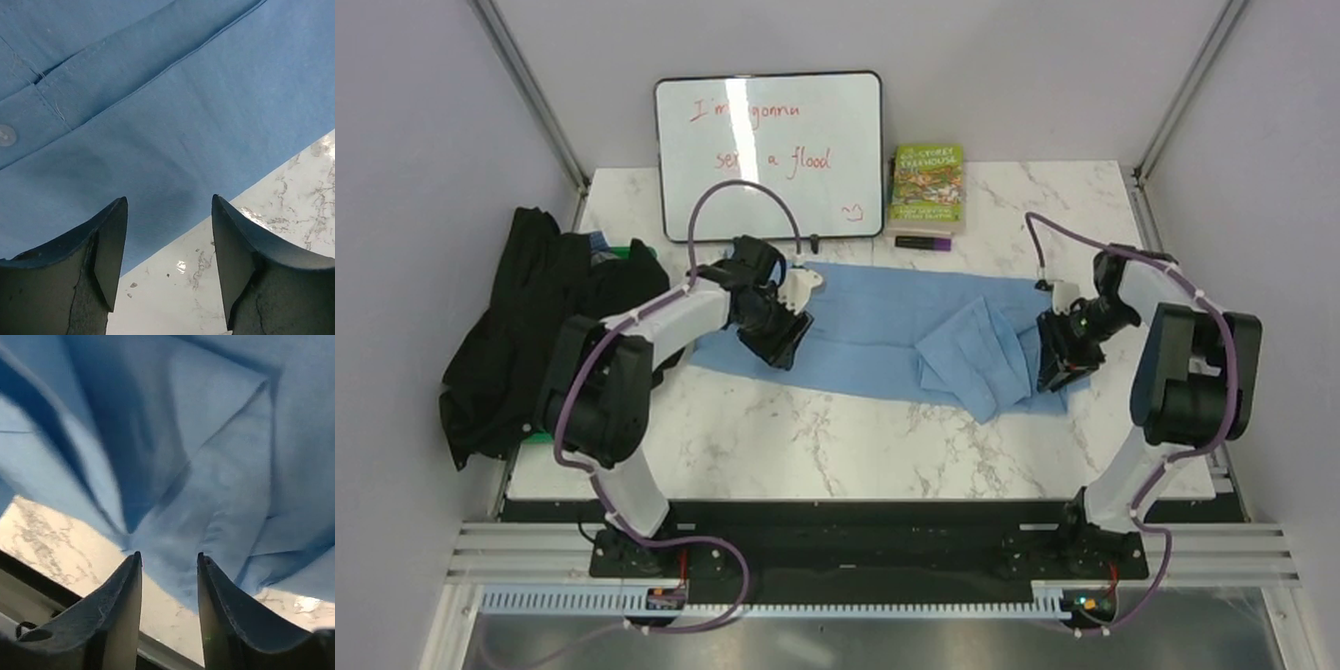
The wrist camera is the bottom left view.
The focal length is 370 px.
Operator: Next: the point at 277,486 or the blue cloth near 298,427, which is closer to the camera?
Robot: The blue cloth near 298,427 is closer.
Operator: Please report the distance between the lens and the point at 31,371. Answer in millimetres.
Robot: Roughly 110 millimetres from the viewpoint.
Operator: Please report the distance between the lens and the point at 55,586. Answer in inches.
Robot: That's 12.6 inches.
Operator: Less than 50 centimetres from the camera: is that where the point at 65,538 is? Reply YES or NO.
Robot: YES
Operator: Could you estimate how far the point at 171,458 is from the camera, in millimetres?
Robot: About 156 millimetres.
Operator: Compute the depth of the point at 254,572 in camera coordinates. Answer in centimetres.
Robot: The point at 254,572 sits about 17.3 centimetres away.
